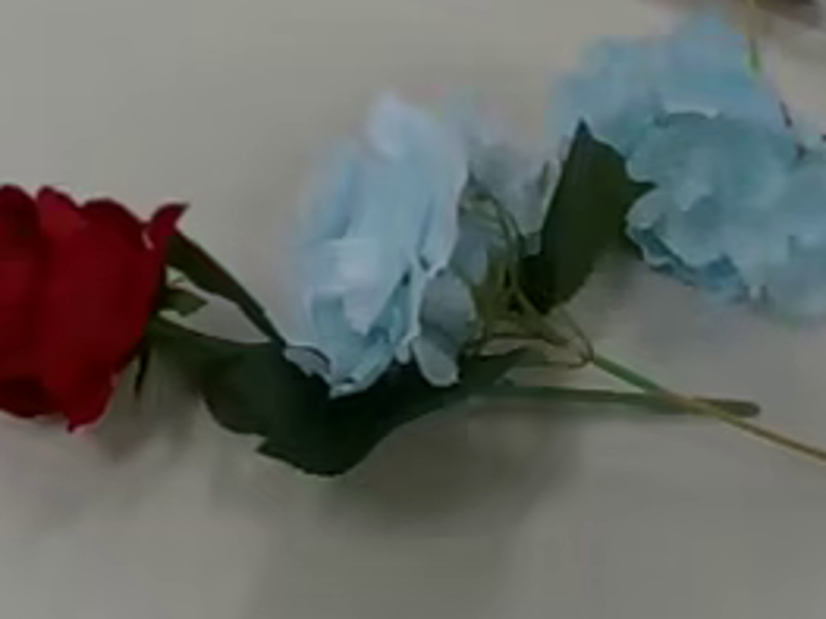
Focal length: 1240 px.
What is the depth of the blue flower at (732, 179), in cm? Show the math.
True size ≈ 8.6 cm
Edge pixels: (656, 265), (788, 117)
Apparent size = √((788 − 656)² + (265 − 117)²) = 198 px
Distance = focal length × true size ÷ apparent size = 1240 × 8.6 ÷ 198 = 53.9 cm
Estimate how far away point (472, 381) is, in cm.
41.3
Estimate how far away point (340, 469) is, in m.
0.39
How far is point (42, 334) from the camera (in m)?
0.40
